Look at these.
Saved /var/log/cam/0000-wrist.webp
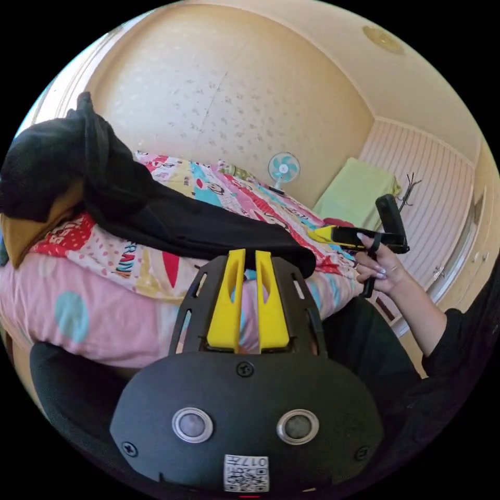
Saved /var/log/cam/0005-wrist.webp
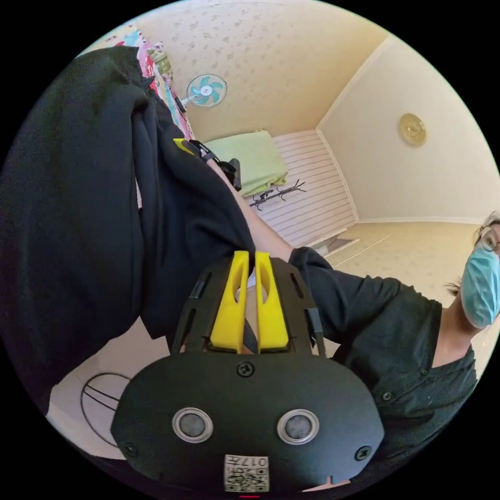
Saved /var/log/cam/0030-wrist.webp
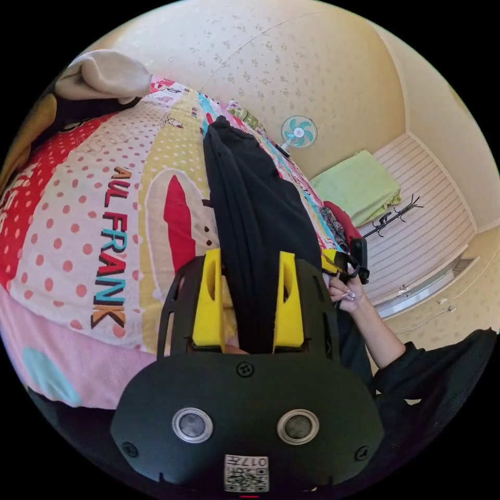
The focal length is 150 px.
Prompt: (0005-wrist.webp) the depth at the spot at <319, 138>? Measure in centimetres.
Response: Close to 239 centimeters.

